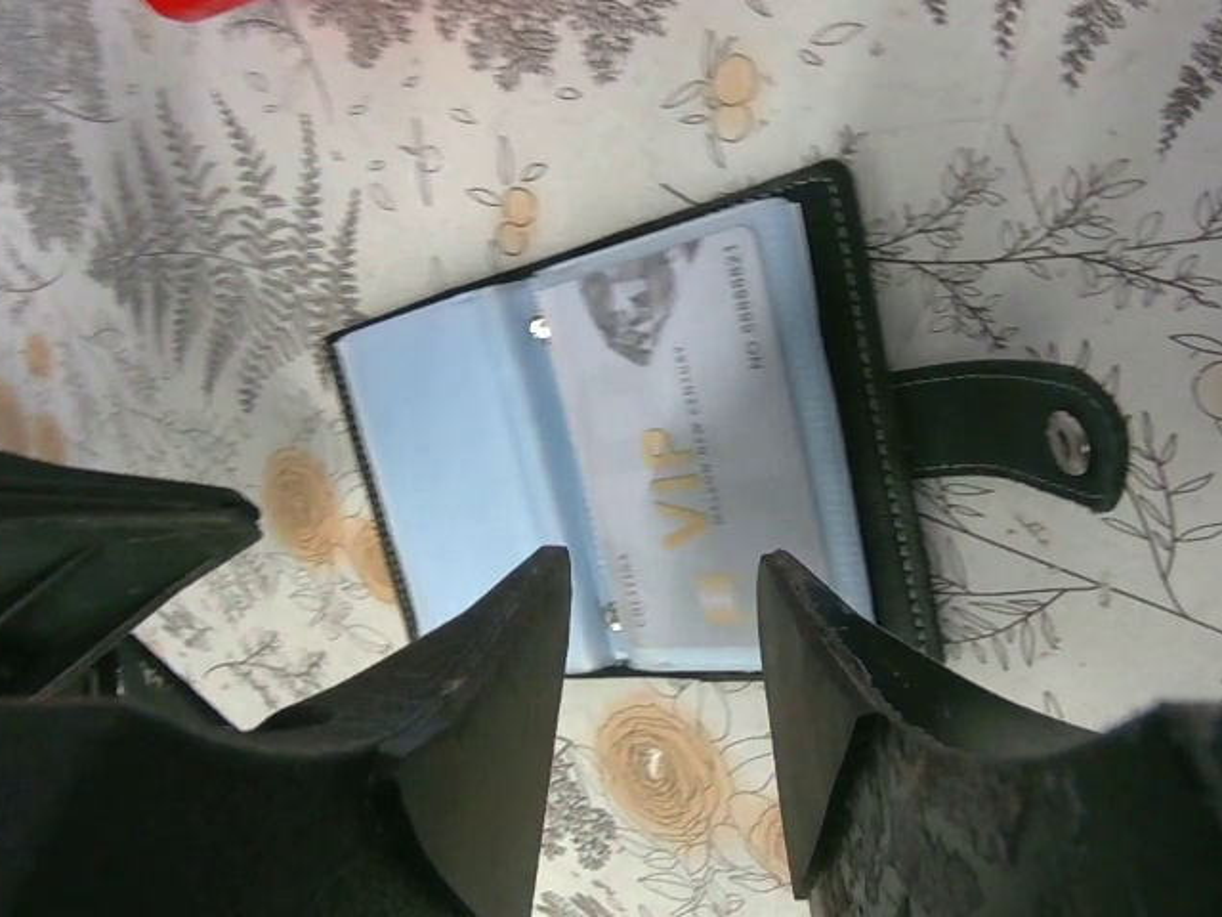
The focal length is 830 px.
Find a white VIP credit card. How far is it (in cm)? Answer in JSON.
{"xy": [667, 352], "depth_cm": 17.3}
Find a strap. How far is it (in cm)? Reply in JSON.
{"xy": [1005, 419], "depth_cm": 15.1}
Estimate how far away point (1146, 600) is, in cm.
14.5
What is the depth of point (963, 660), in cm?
16.5
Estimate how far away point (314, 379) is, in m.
0.252
